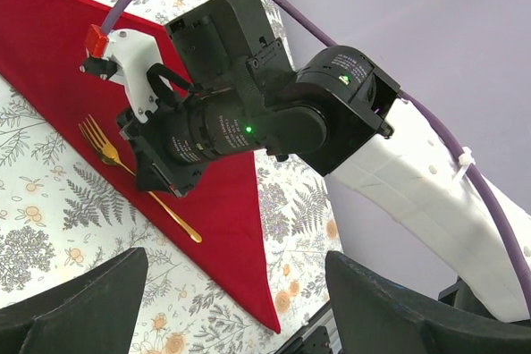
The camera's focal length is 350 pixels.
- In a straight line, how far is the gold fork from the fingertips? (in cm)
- ~31.7 centimetres
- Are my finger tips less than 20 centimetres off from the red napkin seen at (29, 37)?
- No
